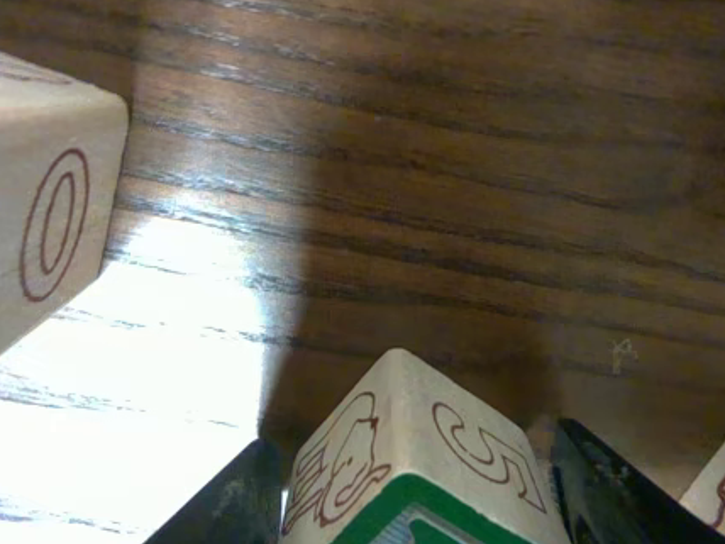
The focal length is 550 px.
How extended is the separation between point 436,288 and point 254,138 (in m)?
0.04

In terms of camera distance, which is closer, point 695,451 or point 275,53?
point 275,53

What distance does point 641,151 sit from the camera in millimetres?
78

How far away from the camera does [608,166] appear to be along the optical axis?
3.10 inches

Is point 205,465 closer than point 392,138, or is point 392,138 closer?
point 392,138

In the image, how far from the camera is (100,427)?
96mm

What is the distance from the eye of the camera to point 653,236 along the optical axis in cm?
8.2

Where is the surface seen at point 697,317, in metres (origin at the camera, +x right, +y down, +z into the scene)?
(0.055, 0.008, 0.086)

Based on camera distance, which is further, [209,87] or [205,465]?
[205,465]

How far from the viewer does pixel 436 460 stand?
0.239 ft

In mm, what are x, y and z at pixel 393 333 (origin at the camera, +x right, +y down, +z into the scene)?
(5, 10, 89)

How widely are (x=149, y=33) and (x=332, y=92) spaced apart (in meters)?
0.03

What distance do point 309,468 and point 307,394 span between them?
1.2cm

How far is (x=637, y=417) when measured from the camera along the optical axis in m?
0.09

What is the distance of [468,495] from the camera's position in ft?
0.23

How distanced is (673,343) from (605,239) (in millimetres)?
23

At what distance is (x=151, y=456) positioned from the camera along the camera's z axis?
9.8cm

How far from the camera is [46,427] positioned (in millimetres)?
96

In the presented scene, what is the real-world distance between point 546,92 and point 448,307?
0.04 m

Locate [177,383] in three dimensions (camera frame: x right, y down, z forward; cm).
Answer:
(-3.0, 1.9, 9.3)

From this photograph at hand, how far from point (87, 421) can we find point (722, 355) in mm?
108
